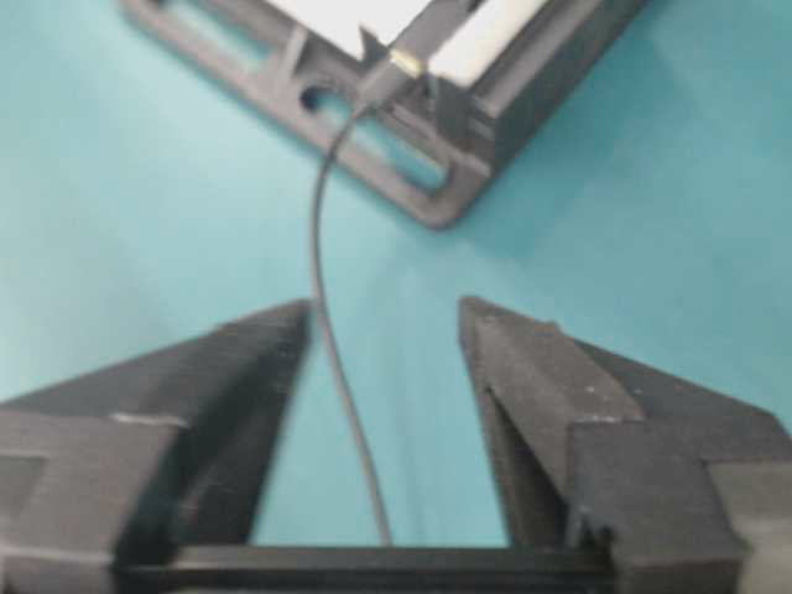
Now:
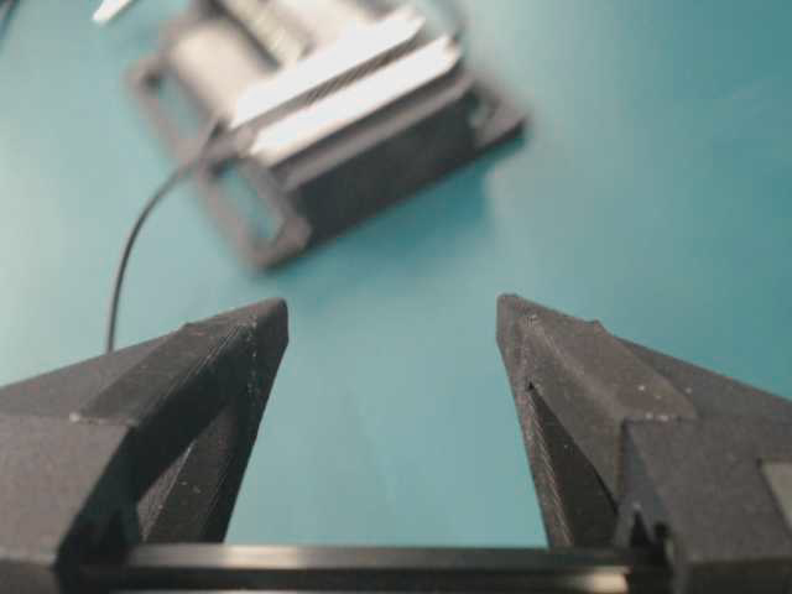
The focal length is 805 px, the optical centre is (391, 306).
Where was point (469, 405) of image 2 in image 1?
[765, 309]
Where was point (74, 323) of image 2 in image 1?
[221, 311]
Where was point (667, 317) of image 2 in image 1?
out of view
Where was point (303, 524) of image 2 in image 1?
hidden
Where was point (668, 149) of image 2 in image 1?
out of view
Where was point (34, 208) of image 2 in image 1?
[74, 168]
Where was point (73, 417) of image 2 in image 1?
on the gripper
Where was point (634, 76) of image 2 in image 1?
out of view
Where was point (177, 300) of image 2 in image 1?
[342, 253]
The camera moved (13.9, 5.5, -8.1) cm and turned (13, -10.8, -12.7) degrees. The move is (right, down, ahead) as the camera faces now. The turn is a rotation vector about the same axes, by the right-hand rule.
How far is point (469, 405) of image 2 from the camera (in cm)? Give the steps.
In image 1: (765, 309)
Lens distortion: small
With the camera's turn undone = (765, 309) rotated by (-13, 10.8, 12.7) degrees = (957, 622)
Disparity in x = 957 - 469 = 488 px
Pixels from centre = 957 - 391 = 566 px
Depth = (focal length * move right - pixels from centre * move ahead) / disparity = (805 * 13.9 - 566 * (-8.1)) / 488 = (11189.5 - (-4584.6)) / 488 = 15774.1 / 488 = 32.3 cm
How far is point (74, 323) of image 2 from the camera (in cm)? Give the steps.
In image 1: (221, 311)
Lens distortion: small
With the camera's turn undone = (221, 311) rotated by (-13, 10.8, 12.7) degrees = (355, 473)
Disparity in x = 355 - 74 = 281 px
Pixels from centre = 355 - 391 = -36 px
Depth = (focal length * move right - pixels from centre * move ahead) / disparity = (805 * 13.9 - (-36) * (-8.1)) / 281 = (11189.5 - 291.6) / 281 = 10897.9 / 281 = 38.8 cm
